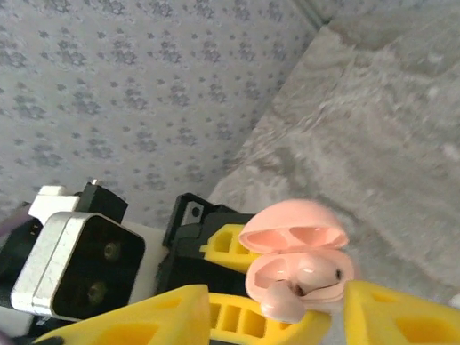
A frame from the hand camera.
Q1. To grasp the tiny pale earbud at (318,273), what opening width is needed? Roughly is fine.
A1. Approx. 15 mm

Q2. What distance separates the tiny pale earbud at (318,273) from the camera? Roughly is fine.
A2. Approx. 129 mm

